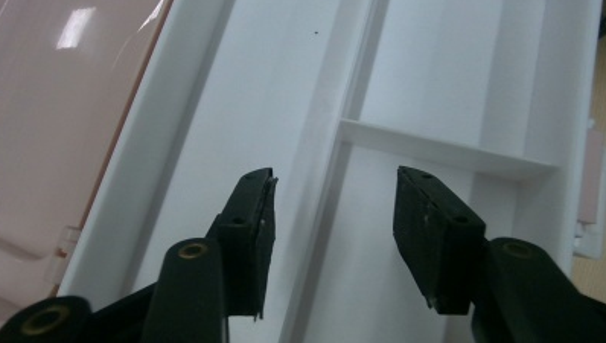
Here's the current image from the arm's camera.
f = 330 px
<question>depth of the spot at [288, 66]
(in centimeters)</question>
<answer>around 17.2 cm</answer>
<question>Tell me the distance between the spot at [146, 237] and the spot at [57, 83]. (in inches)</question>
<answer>around 4.3 in</answer>
